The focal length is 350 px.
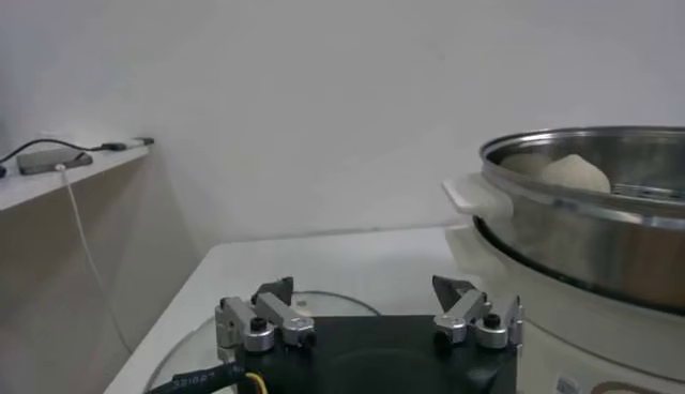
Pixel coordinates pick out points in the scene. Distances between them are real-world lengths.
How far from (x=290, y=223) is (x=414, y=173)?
0.884 ft

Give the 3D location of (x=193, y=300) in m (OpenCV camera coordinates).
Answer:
(-0.236, 0.154, 0.540)

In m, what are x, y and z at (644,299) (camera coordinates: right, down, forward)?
(0.194, 0.064, 0.226)

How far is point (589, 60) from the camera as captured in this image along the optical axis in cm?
61.9

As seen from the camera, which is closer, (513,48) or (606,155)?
(606,155)

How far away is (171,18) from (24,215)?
500 mm

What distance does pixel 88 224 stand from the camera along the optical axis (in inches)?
28.23

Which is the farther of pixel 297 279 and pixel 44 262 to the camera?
pixel 44 262

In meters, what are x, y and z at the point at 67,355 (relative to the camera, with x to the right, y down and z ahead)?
(-0.653, 0.365, 0.818)

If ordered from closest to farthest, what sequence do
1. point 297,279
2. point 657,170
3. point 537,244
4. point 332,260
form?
point 537,244
point 657,170
point 297,279
point 332,260

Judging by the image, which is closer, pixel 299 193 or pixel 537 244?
pixel 537 244

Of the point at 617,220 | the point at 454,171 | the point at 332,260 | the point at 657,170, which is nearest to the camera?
the point at 617,220

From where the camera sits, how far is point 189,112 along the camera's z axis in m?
0.653

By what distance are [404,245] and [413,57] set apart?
0.338 meters

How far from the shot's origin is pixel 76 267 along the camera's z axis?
74.2cm

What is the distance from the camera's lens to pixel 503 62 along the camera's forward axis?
0.621 m

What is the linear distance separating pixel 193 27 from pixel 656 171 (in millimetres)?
714

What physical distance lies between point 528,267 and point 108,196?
75.7cm

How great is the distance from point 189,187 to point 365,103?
15.07 inches

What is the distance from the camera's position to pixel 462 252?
1.141ft

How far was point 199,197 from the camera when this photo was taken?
705mm

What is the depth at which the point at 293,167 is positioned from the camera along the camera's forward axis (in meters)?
0.686

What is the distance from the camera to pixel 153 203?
708mm
